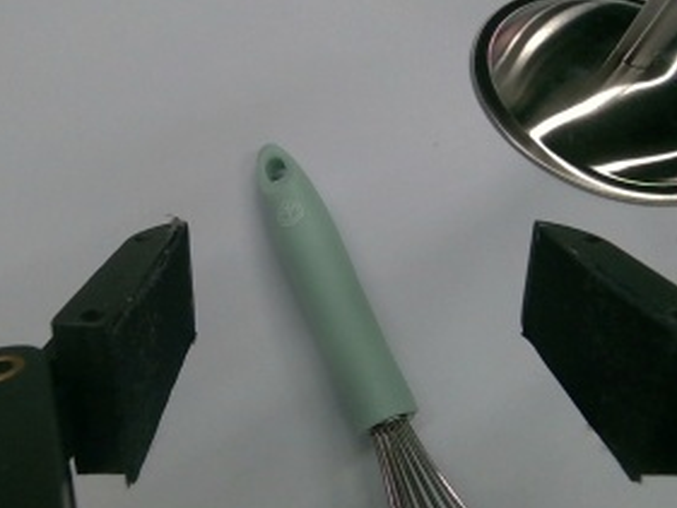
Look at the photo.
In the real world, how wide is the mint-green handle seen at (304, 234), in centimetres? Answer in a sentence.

Measured across, the mint-green handle seen at (304, 234) comes to 2.3 cm.

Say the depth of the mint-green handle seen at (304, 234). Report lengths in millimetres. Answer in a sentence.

From where the picture was taken, the mint-green handle seen at (304, 234) is about 196 mm away.

